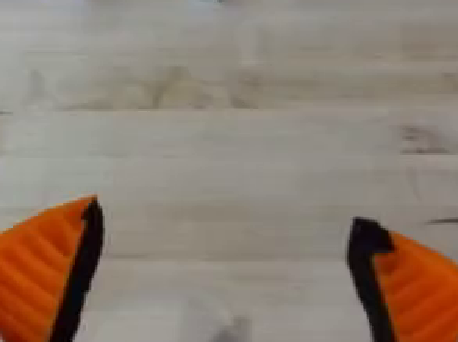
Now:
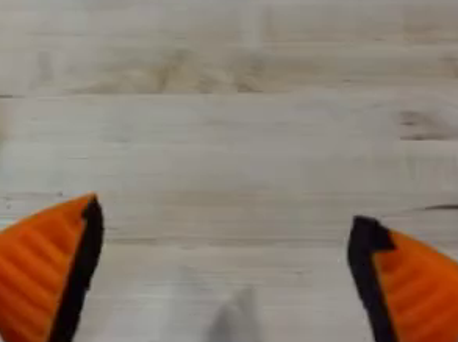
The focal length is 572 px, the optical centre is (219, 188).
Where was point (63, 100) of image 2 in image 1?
[55, 116]
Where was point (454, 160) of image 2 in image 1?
[457, 173]
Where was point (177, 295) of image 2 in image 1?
[170, 314]
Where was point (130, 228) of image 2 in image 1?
[121, 244]
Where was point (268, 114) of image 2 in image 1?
[265, 129]
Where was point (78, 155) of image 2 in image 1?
[70, 170]
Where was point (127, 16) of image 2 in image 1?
[123, 35]
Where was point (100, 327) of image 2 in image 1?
out of view
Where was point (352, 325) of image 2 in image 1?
out of view
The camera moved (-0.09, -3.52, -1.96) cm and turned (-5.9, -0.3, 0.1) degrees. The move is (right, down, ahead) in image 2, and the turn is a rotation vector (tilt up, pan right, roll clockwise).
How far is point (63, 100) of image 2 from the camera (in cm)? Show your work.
Match in image 1: (55, 116)
Lens distortion: small
Without the rotation = (55, 116) rotated by (5.9, 0.3, -0.1) degrees = (55, 56)
Disparity in y = 56 − 100 = -44 px
Pixels from centre = 56 − 188 = -132 px
Depth = (focal length × move down − pixels from centre × move ahead) / disparity = (572 × (-3.52) − (-132) × (-1.96)) / (-44) = (-2013.44 − 258.72) / (-44) = -2272.16 / (-44) = 51.6 cm
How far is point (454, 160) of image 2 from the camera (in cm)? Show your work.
Match in image 1: (457, 173)
Lens distortion: small
Without the rotation = (457, 173) rotated by (5.9, 0.3, -0.1) degrees = (462, 113)
Disparity in y = 113 − 160 = -47 px
Pixels from centre = 113 − 188 = -75 px
Depth = (focal length × move down − pixels from centre × move ahead) / disparity = (572 × (-3.52) − (-75) × (-1.96)) / (-47) = (-2013.44 − 147) / (-47) = -2160.44 / (-47) = 46.0 cm
